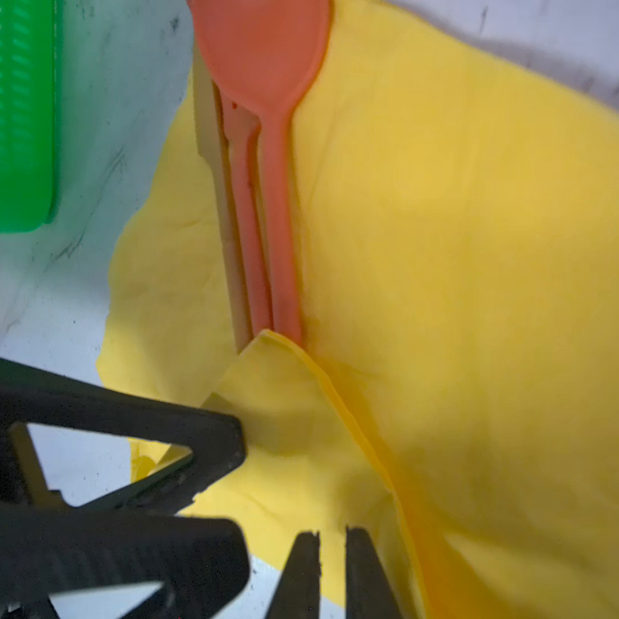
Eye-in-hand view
The yellow napkin at (583,393) would end up on which side, right or left, if the picture were turned through 180°?
a) left b) right
-> a)
To put the yellow napkin at (583,393) dead centre, is aiming the camera a bit more to the right the correct fix?
a) yes b) no
-> a)
